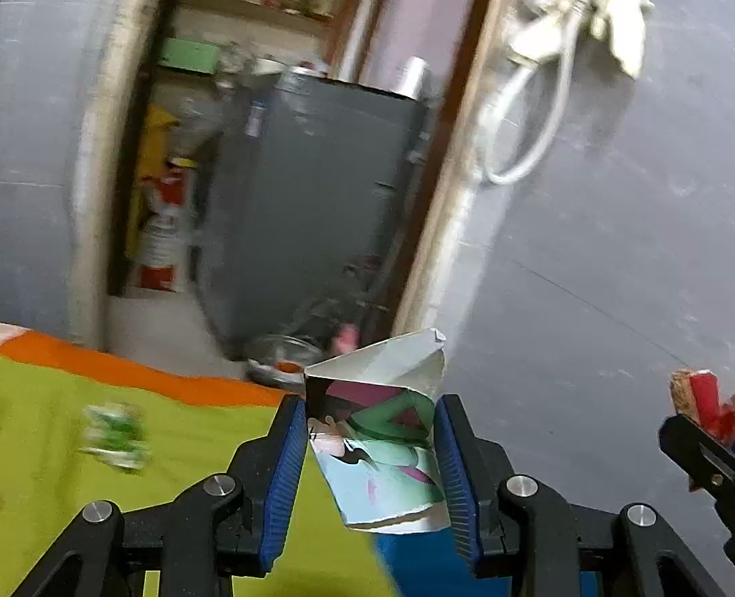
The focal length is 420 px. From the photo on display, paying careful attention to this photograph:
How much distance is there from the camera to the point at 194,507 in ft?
0.217

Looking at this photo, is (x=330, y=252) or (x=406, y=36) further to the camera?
(x=406, y=36)

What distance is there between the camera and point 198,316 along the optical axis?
1415mm

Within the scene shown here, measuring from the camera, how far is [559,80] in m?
0.678

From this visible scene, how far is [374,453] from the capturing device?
11.4 cm

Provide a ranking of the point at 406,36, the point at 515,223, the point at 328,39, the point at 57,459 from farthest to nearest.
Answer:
the point at 328,39
the point at 406,36
the point at 515,223
the point at 57,459

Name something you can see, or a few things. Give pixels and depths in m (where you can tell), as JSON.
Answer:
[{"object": "blue bucket", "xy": [446, 596], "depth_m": 0.450}, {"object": "folded paper wrapper", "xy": [382, 454], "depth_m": 0.114}, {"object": "bedspread", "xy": [26, 495]}, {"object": "crumpled green wrapper", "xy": [114, 437], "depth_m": 0.223}]

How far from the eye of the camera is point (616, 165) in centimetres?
65.4

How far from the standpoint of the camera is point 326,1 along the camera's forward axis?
166.4 centimetres

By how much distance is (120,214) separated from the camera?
1.274 metres

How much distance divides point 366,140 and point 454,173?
36.2 centimetres

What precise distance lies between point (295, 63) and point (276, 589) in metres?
2.053

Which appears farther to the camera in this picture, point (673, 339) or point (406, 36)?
point (406, 36)

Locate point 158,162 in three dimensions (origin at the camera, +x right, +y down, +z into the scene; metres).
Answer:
(-0.795, -0.518, 1.378)

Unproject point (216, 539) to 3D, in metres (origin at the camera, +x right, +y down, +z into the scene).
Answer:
(-0.027, 0.043, 0.062)

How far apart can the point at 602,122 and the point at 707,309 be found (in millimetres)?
413

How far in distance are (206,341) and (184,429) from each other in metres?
1.076

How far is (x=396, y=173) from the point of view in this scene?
3.954ft
